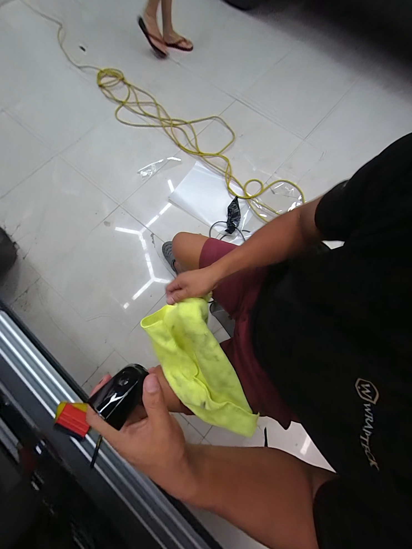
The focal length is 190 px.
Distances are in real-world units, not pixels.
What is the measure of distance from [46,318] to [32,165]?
1091 mm

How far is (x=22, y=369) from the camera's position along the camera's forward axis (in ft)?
1.996

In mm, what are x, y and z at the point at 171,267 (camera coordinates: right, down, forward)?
(-188, -35, 1022)

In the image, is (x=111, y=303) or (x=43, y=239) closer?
(x=111, y=303)

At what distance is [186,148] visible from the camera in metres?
1.270

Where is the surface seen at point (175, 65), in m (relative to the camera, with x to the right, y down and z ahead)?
(-0.237, -1.620, 1.466)

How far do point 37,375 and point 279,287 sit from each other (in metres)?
0.788

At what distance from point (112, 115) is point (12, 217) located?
963mm

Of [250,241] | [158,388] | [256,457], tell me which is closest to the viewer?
[158,388]

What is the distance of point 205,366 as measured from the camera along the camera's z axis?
40.8 cm

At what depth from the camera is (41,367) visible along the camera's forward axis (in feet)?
2.033

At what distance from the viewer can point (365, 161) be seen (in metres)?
1.269

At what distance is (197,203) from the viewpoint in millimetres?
1165

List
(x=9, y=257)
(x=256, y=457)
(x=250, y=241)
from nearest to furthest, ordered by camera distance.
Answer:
(x=256, y=457) < (x=250, y=241) < (x=9, y=257)

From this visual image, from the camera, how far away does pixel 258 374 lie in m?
0.418

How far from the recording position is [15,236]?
1088mm

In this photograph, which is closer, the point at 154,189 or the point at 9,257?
the point at 9,257

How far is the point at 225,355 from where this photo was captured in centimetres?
41.2

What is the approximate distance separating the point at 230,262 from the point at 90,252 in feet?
3.295

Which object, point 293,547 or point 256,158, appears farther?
point 256,158

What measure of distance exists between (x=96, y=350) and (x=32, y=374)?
1.093ft

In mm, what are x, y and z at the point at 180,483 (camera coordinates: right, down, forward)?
(-29, 233, 212)

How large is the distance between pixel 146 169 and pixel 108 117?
529 mm
